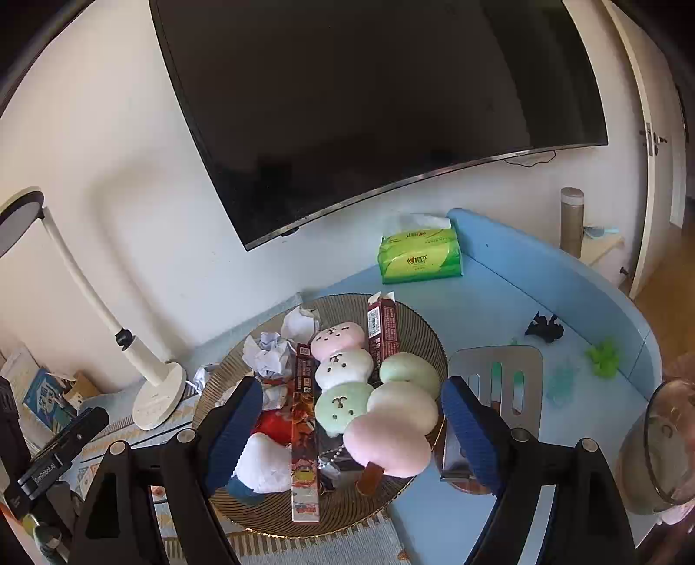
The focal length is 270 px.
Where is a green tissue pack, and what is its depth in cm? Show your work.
Position in the image: (421, 254)
Edges: (377, 258), (459, 248)
Apparent size = √((459 − 377)² + (258 − 248)²) = 83 px
True size ≈ 12.9 cm
Distance from the camera = focal length × true size / apparent size = 270 × 12.9 / 83 = 42.0 cm
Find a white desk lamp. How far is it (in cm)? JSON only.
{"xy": [157, 399], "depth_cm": 38.2}
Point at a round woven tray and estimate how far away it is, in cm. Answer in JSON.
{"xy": [343, 506], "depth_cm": 14.9}
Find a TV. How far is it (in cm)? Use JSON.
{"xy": [315, 107], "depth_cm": 25.5}
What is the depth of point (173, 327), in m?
0.454
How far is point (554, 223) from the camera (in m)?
0.588
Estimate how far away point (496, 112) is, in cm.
30.1
